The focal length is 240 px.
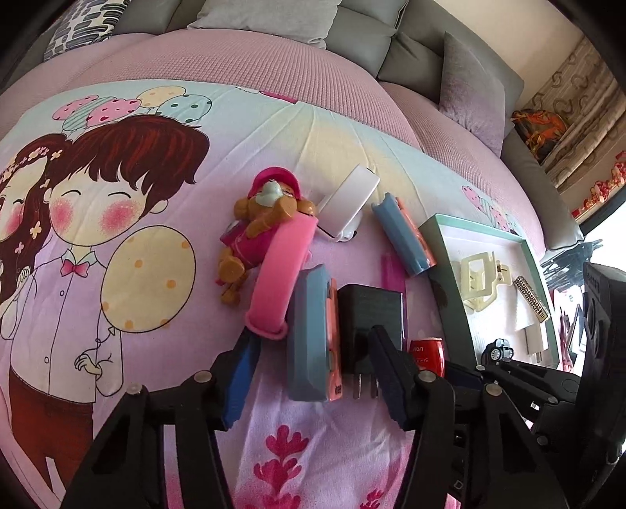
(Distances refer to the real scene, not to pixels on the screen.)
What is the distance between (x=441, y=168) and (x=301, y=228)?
32.9 cm

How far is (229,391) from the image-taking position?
0.233 ft

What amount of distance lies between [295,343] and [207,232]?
0.285 ft

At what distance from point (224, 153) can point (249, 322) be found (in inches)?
5.50

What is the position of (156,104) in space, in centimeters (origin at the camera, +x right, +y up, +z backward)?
(-15.9, 16.9, -16.3)

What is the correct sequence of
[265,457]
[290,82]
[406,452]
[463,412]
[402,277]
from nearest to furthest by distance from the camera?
[463,412] → [265,457] → [406,452] → [402,277] → [290,82]

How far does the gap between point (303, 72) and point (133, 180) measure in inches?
14.31

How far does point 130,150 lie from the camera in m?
0.132

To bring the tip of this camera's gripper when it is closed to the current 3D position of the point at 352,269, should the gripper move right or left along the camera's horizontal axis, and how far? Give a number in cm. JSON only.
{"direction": "right", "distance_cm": 2.9}

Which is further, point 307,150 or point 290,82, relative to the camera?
point 290,82

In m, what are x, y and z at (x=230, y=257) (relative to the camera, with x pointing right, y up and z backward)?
(-0.038, 0.006, -0.108)

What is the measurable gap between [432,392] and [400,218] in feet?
0.447

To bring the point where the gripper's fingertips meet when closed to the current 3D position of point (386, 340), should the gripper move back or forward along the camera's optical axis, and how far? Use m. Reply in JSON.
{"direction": "back", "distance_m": 0.029}

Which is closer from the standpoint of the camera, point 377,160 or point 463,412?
point 463,412

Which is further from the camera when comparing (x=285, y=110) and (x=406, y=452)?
(x=285, y=110)

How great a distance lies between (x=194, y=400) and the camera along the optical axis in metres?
0.063

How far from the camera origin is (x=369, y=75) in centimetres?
55.7

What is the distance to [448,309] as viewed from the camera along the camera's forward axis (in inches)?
6.74

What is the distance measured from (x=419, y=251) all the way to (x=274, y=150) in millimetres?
144

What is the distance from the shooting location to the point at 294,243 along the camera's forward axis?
4.08 inches

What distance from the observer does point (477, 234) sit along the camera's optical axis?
24.0 cm

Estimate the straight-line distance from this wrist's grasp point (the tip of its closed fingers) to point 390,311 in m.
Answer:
0.048

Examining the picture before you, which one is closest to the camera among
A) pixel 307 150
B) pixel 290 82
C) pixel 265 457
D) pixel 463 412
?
pixel 463 412

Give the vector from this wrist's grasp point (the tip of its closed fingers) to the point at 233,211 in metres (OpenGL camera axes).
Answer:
(-0.047, 0.070, -0.007)

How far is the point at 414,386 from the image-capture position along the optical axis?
0.073 metres

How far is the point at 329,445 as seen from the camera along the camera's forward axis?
0.361 feet

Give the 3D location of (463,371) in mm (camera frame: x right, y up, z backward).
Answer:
(104, -70, -130)
